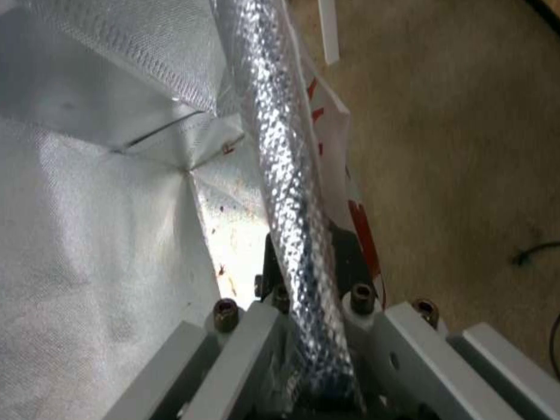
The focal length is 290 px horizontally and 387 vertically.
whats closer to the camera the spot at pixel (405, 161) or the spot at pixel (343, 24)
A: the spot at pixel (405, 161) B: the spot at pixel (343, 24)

A

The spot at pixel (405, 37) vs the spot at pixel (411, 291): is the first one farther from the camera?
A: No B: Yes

B

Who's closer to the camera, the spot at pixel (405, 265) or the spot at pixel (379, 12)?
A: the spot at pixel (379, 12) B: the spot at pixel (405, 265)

B

